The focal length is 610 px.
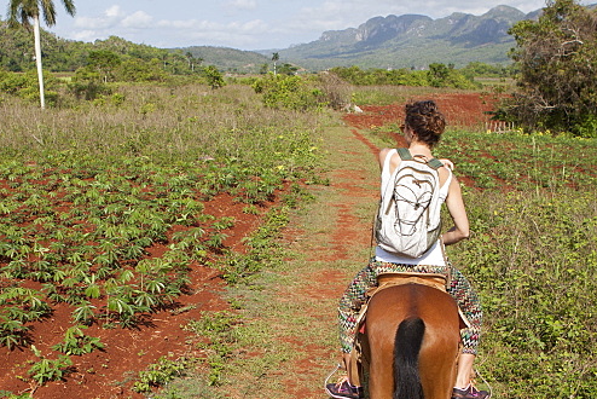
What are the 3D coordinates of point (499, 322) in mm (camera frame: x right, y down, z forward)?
(1975, 1232, 6135)

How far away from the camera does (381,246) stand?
3.29 meters

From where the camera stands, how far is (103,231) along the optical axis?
7.99 meters

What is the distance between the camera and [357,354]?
331cm

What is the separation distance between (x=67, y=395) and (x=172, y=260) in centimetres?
294

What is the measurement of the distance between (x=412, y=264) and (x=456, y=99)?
39.0 meters

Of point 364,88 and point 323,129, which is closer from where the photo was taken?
point 323,129

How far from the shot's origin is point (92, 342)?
5.25 metres

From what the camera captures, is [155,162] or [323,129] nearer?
[155,162]

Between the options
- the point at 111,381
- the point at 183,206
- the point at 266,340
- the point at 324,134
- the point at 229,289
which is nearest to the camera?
the point at 111,381

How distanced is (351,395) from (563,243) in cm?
498

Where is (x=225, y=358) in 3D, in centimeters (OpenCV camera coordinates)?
(-67, 146, 539)

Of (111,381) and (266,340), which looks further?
(266,340)

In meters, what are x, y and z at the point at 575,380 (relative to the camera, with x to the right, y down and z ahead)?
(2.10, 1.39, 4.72)

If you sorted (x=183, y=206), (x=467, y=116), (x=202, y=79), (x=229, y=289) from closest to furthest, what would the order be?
(x=229, y=289) < (x=183, y=206) < (x=467, y=116) < (x=202, y=79)

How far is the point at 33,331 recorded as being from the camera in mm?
5424

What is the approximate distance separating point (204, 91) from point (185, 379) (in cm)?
3081

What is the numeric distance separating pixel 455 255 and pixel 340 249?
5.49 feet

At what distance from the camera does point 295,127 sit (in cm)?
2235

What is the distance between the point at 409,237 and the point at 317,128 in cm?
2155

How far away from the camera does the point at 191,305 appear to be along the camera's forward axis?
6.60 metres

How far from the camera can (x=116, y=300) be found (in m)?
5.75

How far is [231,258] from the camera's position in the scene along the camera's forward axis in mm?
8121
